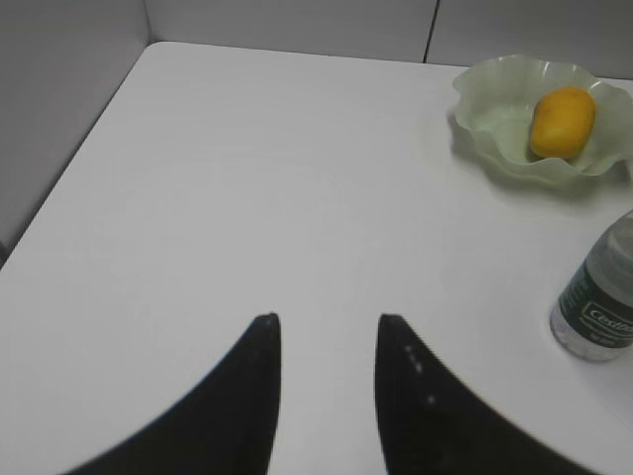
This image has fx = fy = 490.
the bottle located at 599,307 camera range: 14 inches
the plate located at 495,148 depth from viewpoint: 20 inches
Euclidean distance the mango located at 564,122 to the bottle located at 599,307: 10 inches
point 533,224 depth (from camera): 19 inches
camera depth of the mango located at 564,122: 21 inches
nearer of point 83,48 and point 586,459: point 586,459
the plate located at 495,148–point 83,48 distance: 18 inches
